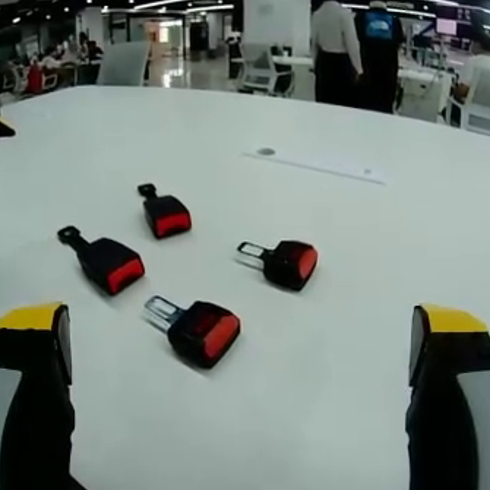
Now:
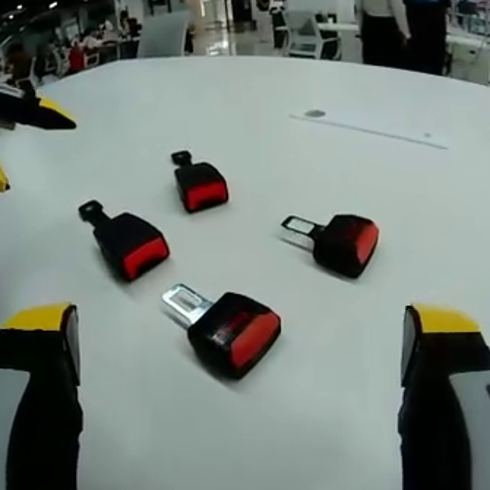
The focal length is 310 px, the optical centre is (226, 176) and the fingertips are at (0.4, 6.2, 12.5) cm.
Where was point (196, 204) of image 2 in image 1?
[164, 231]
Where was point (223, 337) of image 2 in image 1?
[196, 333]
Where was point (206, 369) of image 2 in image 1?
[183, 361]
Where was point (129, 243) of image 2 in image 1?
[110, 263]
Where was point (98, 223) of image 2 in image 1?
[78, 246]
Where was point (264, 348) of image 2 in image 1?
[228, 344]
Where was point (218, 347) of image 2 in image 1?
[193, 341]
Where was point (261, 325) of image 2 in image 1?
[225, 325]
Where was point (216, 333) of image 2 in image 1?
[190, 331]
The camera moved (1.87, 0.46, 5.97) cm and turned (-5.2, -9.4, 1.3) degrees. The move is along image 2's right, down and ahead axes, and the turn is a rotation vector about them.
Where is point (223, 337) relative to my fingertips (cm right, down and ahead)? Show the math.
In image 1: (196, 333)
Lens distortion: too large to triangulate
Estimated depth ≈ 17.7 cm
Right of the camera ≈ -0.2 cm
Down from the camera ≈ 10.2 cm
From the fingertips = (right, down, depth) - fingertips = (-0.2, 10.2, 17.7) - (0.4, 6.2, 12.5) = (-0.6, 4.0, 5.2) cm
Is that point where the fingertips would close? no
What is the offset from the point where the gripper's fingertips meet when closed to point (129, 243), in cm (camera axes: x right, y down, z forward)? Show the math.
In image 1: (110, 263)
Lens distortion: too large to triangulate
Estimated depth ≈ 26.6 cm
Right of the camera ≈ -8.8 cm
Down from the camera ≈ 6.1 cm
From the fingertips = (right, down, depth) - fingertips = (-8.8, 6.1, 26.6) - (0.4, 6.2, 12.5) = (-9.2, -0.1, 14.1) cm
Is that point where the fingertips would close? no
